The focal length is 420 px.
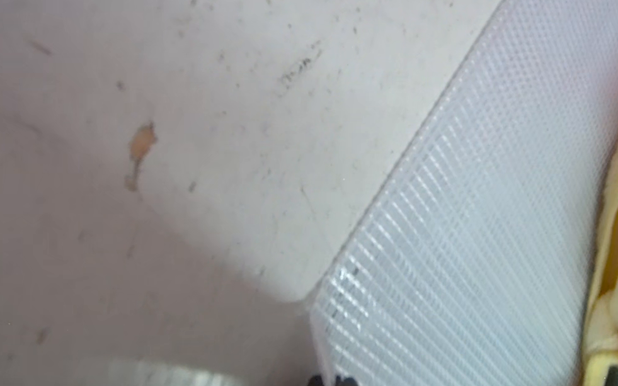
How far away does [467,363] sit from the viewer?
0.420ft

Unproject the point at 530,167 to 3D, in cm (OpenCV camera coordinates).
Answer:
(7.2, -0.8, 13.3)

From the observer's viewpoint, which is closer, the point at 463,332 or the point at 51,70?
the point at 51,70

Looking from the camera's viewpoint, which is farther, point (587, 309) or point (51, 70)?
point (587, 309)

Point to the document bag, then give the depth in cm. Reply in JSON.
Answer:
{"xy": [474, 249], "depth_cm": 12.1}

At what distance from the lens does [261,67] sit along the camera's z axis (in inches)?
3.12

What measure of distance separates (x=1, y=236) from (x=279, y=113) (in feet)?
0.157

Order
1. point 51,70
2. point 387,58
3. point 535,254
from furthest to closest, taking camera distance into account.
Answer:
point 535,254 → point 387,58 → point 51,70

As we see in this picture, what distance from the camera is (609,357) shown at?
6.41 inches

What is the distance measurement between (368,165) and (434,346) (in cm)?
5.5

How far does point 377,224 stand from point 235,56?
0.165ft

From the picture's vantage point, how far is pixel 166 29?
6.9 centimetres

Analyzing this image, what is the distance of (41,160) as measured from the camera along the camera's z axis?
64 millimetres

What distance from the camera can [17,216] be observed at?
0.063m

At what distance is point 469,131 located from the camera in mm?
113

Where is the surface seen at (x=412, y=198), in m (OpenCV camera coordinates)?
(0.027, 0.001, 0.107)

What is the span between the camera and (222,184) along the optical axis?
0.080m

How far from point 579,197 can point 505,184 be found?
0.175 ft
